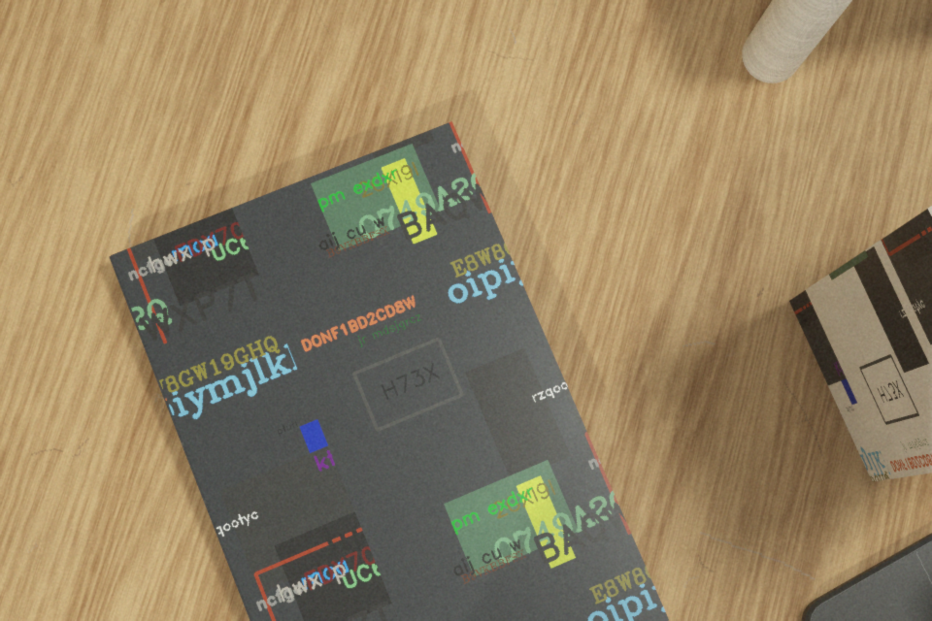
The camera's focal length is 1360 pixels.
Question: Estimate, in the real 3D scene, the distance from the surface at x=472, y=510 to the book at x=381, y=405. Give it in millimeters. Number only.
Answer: 53

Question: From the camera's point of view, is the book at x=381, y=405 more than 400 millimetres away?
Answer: yep

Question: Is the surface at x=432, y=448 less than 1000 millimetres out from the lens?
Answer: yep

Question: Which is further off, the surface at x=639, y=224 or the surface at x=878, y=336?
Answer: surface at x=639, y=224

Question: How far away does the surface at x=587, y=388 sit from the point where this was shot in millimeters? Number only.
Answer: 543

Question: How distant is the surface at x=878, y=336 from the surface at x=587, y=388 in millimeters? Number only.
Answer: 118

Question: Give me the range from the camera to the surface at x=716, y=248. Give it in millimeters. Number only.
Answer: 555

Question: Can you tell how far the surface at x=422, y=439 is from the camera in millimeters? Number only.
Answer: 522

